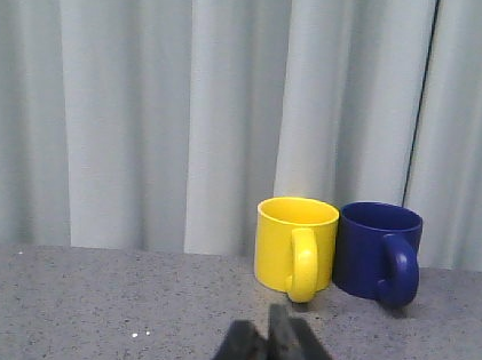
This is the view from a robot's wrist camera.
range the dark blue mug @ [377, 239] to the yellow mug @ [295, 225]	3.3 inches
the yellow mug @ [295, 225] grasp width	3.4 inches
